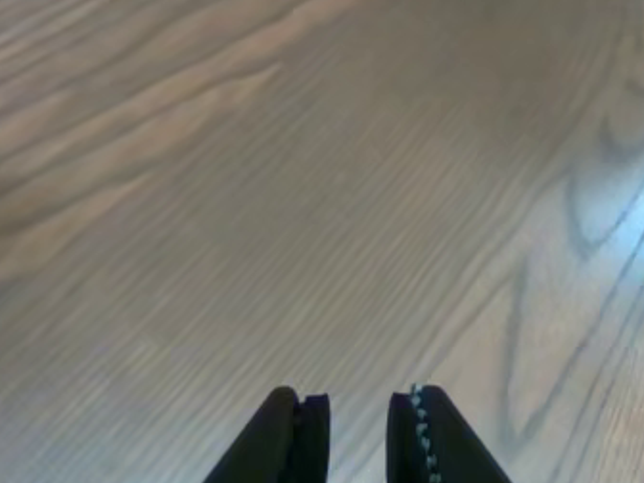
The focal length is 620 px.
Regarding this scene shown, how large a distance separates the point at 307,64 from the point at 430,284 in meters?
0.141

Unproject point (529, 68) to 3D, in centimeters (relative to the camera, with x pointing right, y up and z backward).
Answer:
(14.9, 12.4, -43.2)

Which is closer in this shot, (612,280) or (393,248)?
(393,248)

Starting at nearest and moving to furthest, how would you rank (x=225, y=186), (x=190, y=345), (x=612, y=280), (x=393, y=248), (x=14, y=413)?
(x=14, y=413) → (x=190, y=345) → (x=225, y=186) → (x=393, y=248) → (x=612, y=280)

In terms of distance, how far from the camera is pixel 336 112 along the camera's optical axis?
1.136 ft

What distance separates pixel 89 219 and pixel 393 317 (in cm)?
15.4

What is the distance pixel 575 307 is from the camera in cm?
38.1

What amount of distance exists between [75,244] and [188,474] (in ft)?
0.345

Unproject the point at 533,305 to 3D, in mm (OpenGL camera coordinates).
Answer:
(126, -38, -366)

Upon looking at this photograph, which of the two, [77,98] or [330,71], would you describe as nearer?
[77,98]

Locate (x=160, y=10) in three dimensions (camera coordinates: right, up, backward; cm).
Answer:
(-8.3, 11.9, -31.8)

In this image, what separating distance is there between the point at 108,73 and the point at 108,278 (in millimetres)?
99

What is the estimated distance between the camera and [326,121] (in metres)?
0.341

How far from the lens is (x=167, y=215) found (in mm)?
288

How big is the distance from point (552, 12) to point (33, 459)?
447 mm

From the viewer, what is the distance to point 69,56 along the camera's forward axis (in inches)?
11.43

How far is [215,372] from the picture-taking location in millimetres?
277

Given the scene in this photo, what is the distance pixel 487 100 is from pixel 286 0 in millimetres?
146

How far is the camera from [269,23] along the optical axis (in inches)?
13.56

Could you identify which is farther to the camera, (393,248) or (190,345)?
(393,248)

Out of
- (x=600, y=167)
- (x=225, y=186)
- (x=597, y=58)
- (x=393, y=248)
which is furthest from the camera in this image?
(x=597, y=58)

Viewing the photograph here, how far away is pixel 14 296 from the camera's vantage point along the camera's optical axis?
0.827ft

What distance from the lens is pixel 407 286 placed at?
33.2 cm
